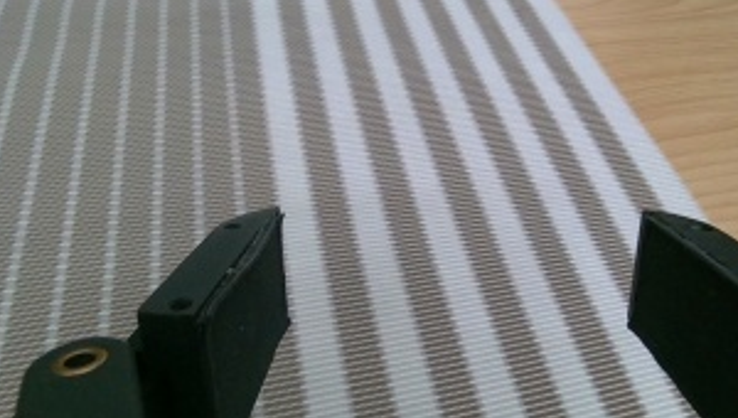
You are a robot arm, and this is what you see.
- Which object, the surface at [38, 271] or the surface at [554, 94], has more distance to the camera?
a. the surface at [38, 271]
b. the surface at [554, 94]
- b. the surface at [554, 94]
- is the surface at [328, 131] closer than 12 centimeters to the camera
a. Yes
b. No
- b. No
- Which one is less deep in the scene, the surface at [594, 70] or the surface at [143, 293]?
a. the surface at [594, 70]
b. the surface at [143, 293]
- b. the surface at [143, 293]
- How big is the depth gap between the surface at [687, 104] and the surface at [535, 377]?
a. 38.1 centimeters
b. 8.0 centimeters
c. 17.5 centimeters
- b. 8.0 centimeters
